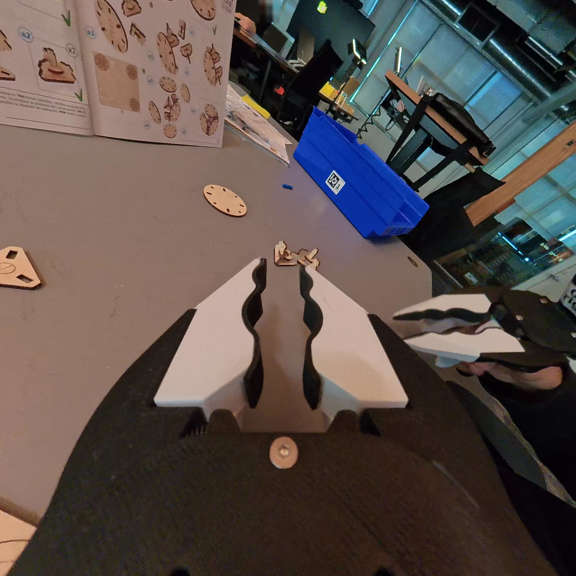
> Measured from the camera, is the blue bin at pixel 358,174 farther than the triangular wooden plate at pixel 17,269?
Yes
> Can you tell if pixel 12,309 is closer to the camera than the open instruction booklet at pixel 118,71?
Yes
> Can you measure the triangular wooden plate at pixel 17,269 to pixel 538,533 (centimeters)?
~42.0 centimeters
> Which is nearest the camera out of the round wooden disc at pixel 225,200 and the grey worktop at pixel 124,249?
The grey worktop
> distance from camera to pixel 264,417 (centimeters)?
~16.0 centimeters
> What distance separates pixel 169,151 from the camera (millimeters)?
~290 millimeters
